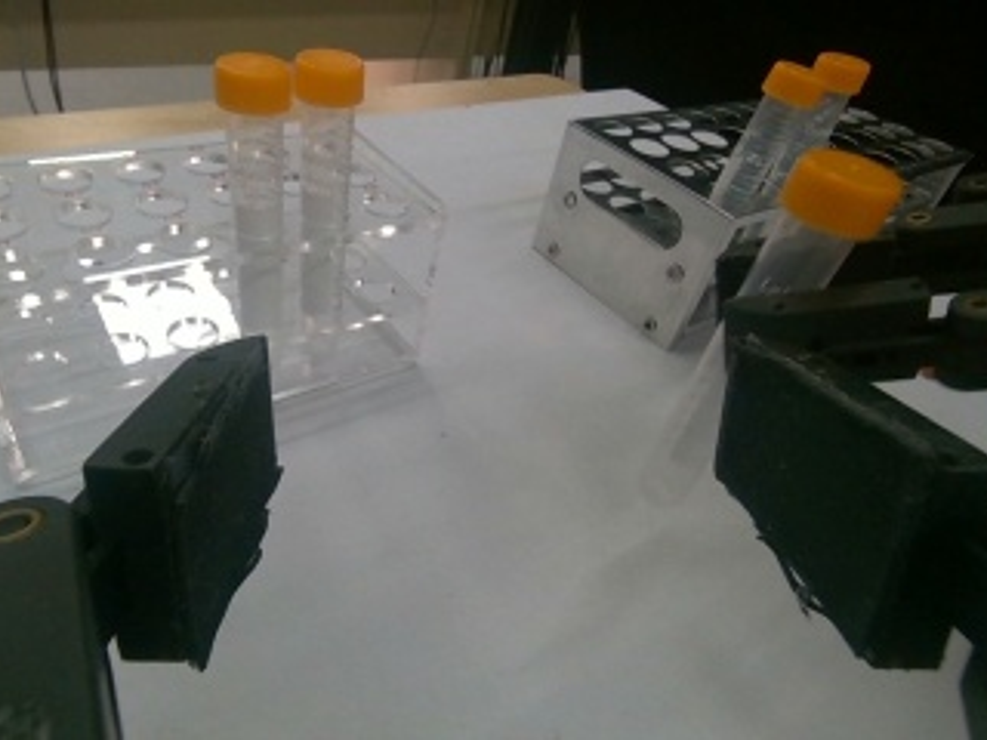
the orange cap at pixel [840, 192] width (real) - 0.8 in
the orange cap at pixel [840, 192] camera range - 5.2 in
